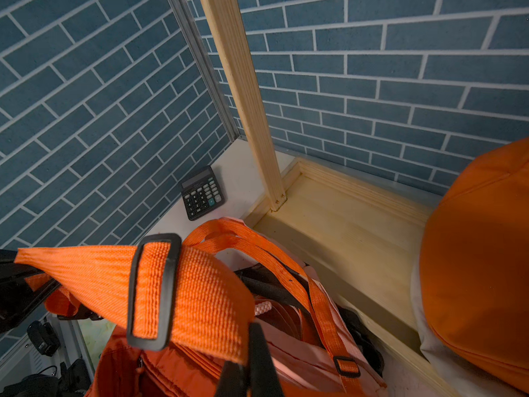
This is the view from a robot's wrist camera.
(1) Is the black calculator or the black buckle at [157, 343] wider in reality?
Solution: the black calculator
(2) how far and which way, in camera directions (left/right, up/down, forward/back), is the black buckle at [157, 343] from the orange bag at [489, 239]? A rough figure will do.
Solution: 345 millimetres to the left, 12 millimetres down, 192 millimetres back
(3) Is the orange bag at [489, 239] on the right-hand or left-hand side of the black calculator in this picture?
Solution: right
